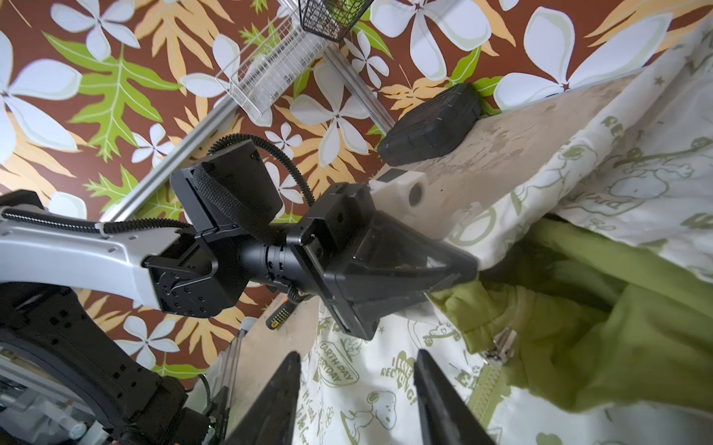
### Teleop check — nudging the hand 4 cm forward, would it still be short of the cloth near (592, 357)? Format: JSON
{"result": false}

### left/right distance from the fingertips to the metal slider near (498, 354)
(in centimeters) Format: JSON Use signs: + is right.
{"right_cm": 7}

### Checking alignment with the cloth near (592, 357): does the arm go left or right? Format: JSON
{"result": "right"}

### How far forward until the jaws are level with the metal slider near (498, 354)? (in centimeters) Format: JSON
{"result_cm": 2}

